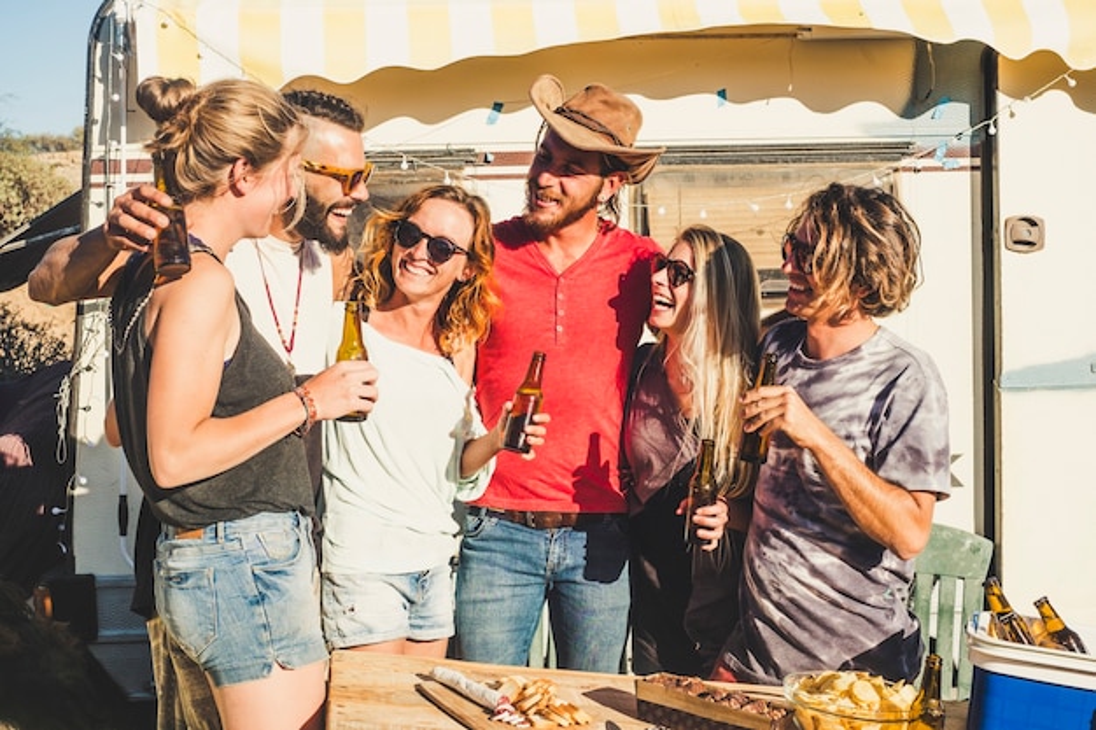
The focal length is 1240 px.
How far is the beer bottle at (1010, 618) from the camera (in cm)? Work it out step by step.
Edges: (988, 578), (1033, 645)
Actual span ≈ 16.9 cm
Span in pixels = √((1033 - 988)² + (645 - 578)²) = 81 px
Distance = focal length · actual span / span in pixels = 1240 · 16.9 / 81 = 258.7 cm
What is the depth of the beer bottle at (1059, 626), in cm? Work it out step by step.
Edges: (1038, 598), (1085, 654)
Actual span ≈ 15.6 cm
Span in pixels = √((1085 - 1038)² + (654 - 598)²) = 73 px
Distance = focal length · actual span / span in pixels = 1240 · 15.6 / 73 = 265.0 cm
